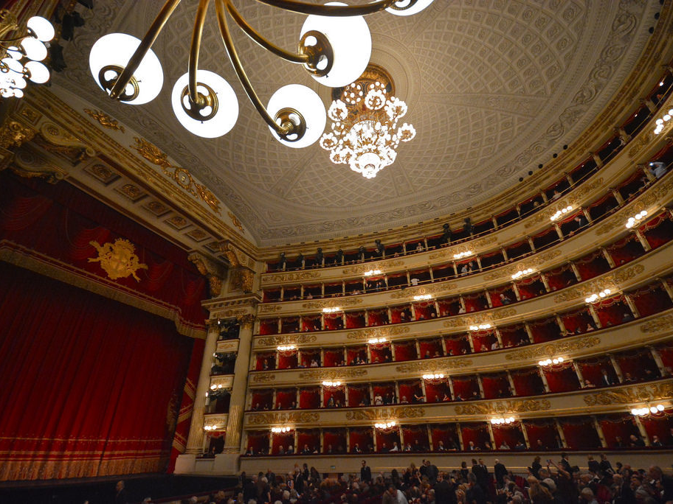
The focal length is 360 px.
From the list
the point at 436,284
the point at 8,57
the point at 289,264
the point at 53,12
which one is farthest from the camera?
the point at 289,264

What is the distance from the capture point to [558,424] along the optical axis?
9835mm

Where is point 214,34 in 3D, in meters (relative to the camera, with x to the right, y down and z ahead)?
(-3.46, -6.19, 10.18)

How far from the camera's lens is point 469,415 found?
11049 mm

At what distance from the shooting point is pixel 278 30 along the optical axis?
10.3m

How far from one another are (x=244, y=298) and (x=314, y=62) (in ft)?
44.7

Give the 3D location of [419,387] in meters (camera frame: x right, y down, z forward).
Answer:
(2.95, 4.83, 12.63)

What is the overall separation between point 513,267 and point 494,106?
547 cm

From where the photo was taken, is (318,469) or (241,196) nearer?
(318,469)

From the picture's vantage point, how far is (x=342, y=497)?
19.4 feet

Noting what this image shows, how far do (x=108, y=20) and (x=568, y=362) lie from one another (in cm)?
1563

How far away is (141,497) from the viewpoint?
8128 millimetres

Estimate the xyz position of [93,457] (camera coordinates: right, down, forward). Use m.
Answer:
(-7.07, 6.00, 10.47)

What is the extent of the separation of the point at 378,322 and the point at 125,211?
10036 millimetres

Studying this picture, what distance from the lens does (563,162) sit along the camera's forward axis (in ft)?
39.3

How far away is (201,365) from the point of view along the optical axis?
14352 mm

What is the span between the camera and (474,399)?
36.8 feet

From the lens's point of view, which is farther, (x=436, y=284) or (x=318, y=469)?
(x=436, y=284)

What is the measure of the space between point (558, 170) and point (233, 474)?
15.0m

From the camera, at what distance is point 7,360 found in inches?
368

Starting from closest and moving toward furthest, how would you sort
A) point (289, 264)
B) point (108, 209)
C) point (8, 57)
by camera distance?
1. point (8, 57)
2. point (108, 209)
3. point (289, 264)

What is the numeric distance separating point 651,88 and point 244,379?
15.9 metres

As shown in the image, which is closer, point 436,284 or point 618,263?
point 618,263
